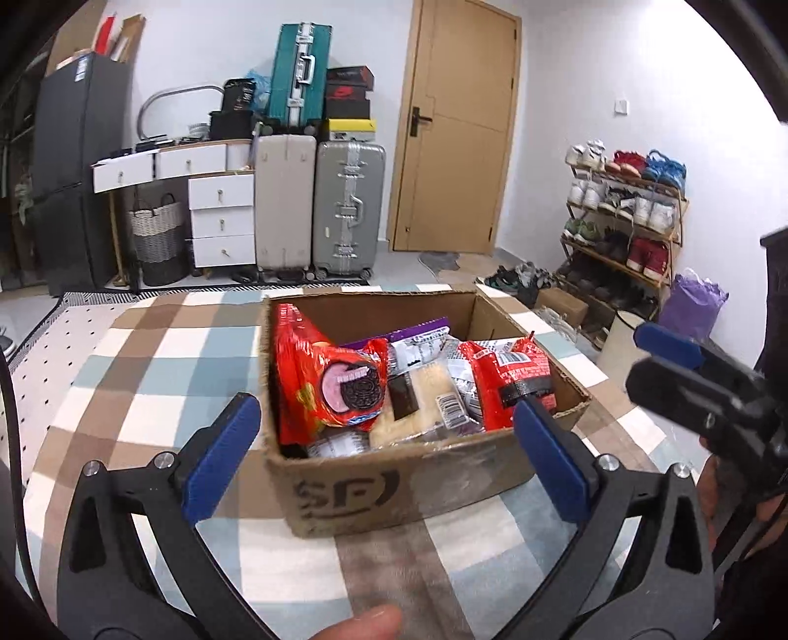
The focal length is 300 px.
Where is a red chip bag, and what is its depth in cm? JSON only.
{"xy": [329, 385], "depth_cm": 16.7}
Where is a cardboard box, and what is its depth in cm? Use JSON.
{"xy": [554, 299], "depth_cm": 132.0}
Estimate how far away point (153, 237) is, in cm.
121.9
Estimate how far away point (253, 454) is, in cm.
21.1
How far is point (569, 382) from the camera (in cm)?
17.7
